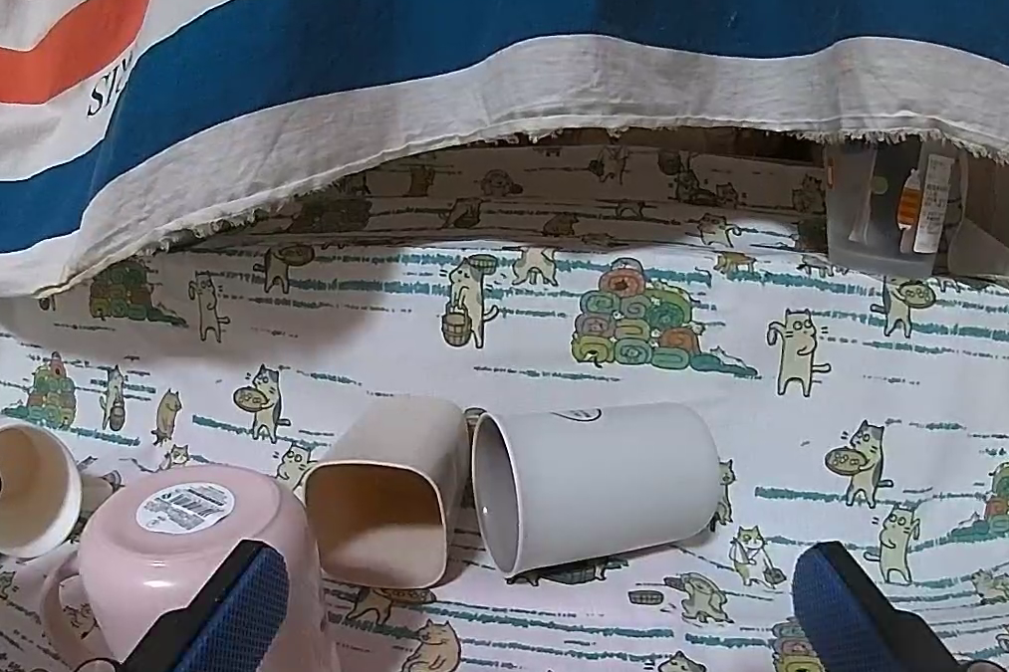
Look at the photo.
Prompt: Sweeping your eyes left to right across the picture, which one do you see second, the beige cup at [383, 494] or the white cup at [567, 485]?
(a) the beige cup (b) the white cup
Response: (b)

Prompt: Pushing the beige cup at [383, 494] in a straight line until it touches the white cup at [567, 485]: which way does the beige cup at [383, 494] travel in the camera's view, right or left?
(a) right (b) left
Response: (a)

